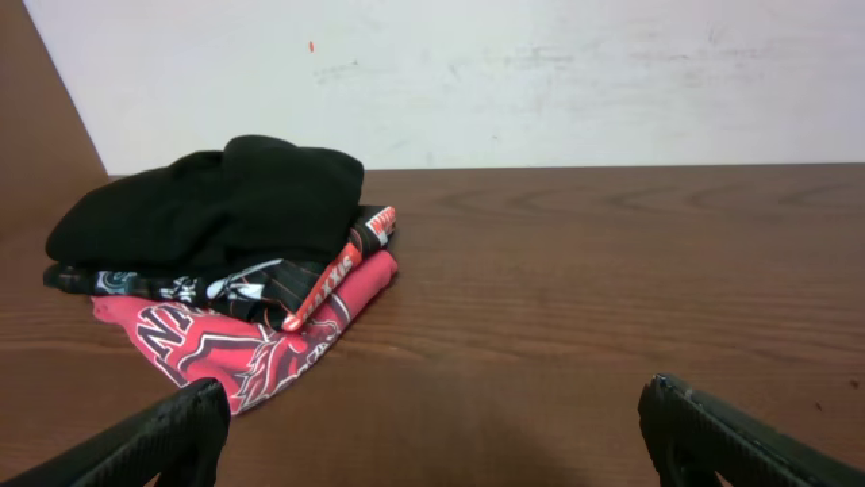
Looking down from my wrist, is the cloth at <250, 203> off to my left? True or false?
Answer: True
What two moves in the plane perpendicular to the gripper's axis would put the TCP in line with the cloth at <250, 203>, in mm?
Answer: 136 mm to the left; 42 mm down
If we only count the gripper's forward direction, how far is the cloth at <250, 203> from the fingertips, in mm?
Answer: 231 mm
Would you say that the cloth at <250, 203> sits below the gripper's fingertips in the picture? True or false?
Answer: False
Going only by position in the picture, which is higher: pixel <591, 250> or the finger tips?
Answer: Pixel <591, 250>
